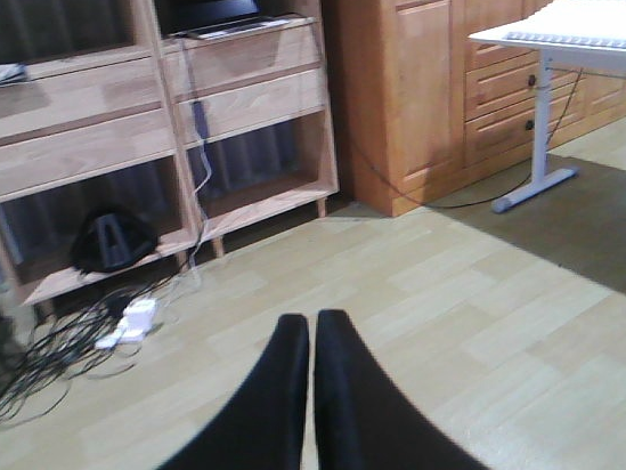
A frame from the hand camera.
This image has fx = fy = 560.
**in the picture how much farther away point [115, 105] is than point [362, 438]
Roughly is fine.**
Roughly 1.6 meters.

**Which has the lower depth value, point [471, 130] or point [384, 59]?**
Should be point [384, 59].

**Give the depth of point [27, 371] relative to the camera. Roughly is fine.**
Roughly 1.6 meters from the viewpoint.

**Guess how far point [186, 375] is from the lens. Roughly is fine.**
Around 1.5 meters.

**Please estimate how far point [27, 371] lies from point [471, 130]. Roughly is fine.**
I'd say 1.8 meters.

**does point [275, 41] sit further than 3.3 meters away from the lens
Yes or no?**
no

